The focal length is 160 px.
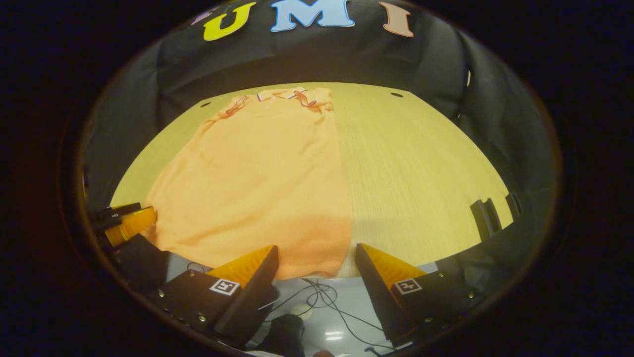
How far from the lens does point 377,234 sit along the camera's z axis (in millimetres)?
155

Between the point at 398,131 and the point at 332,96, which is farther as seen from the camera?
the point at 332,96

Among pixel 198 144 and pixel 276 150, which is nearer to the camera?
pixel 276 150

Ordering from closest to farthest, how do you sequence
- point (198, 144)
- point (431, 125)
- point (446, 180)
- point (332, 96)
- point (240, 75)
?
point (446, 180)
point (198, 144)
point (431, 125)
point (332, 96)
point (240, 75)

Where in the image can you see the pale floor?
(342, 327)

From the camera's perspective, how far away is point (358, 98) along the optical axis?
42.4 centimetres

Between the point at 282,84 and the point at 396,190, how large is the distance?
2.369ft

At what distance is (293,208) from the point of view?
0.18 m

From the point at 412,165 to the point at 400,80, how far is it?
25.73 inches

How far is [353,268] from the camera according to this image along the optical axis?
137 mm

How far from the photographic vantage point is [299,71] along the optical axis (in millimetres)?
532

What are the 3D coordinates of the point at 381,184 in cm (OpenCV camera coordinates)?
(8.6, 0.2, 20.1)

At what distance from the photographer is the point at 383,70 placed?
494 mm

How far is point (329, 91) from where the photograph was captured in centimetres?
42.5

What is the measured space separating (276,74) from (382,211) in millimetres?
752

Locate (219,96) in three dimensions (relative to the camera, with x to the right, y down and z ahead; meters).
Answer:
(-0.507, -0.506, 0.576)

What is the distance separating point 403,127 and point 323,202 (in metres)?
0.29

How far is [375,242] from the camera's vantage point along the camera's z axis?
5.88 inches
